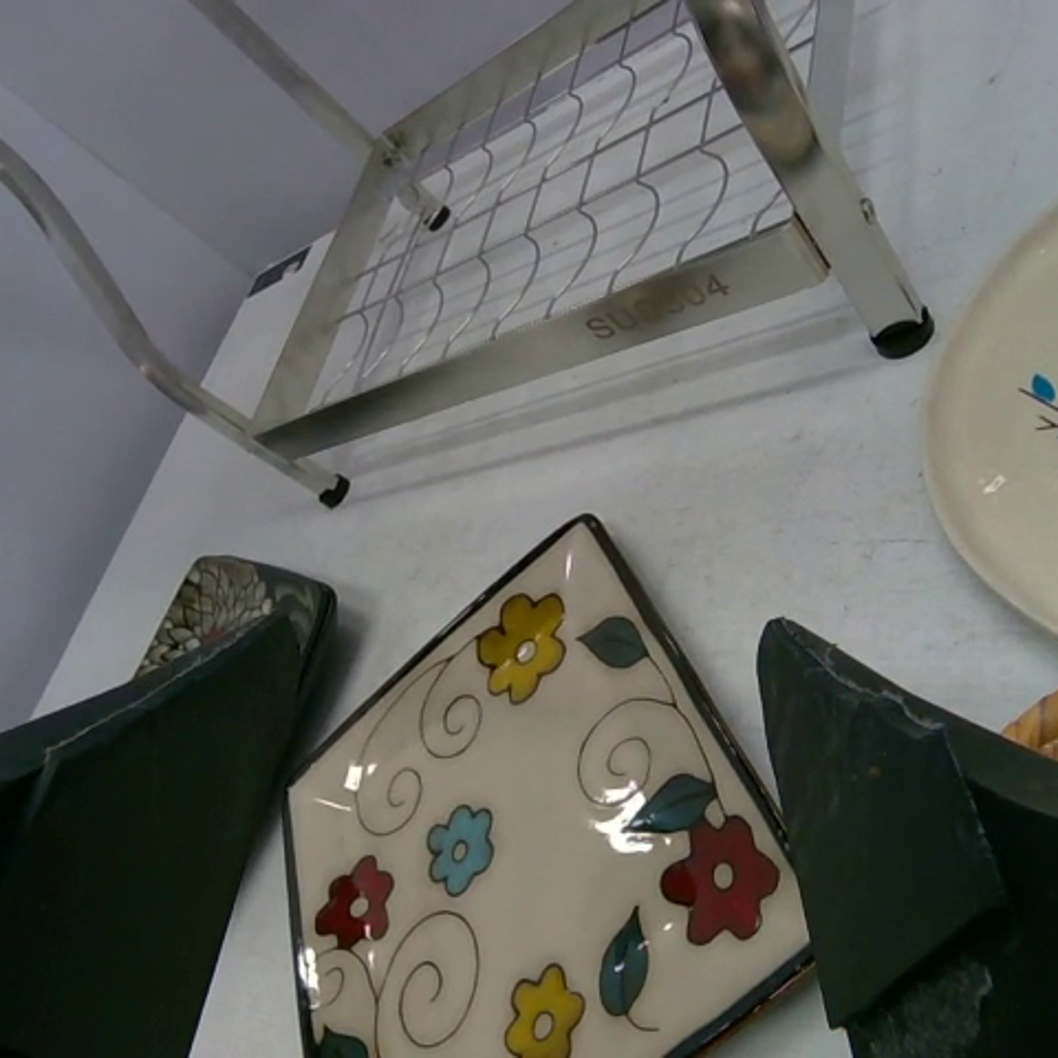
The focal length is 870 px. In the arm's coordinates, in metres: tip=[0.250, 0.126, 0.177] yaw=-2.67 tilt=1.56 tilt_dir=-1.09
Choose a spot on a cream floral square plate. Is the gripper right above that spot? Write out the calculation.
Cream floral square plate: pixel (541, 869)
Where the gripper would land: (879, 867)
Error right in the picture ≈ -0.125 m
Error up in the picture ≈ 0.023 m
Picture right, in the arm's axes = (cos(yaw), sin(yaw)) = (cos(-2.67), sin(-2.67)) = (-0.891, -0.454)
Picture up, in the arm's axes = (-sin(yaw), cos(yaw)) = (0.454, -0.891)
Move = error right * picture right + error up * picture up = -0.125 * (-0.891, -0.454) + 0.023 * (0.454, -0.891) = (0.122, 0.036) m
Target = tip + move = (0.250, 0.126) + (0.122, 0.036) = (0.372, 0.162) m
Distance to move = sqrt(0.122^2 + 0.036^2) = 0.127 m
Lined up (within 0.02 m)? 0.127 >= 0.02, so no
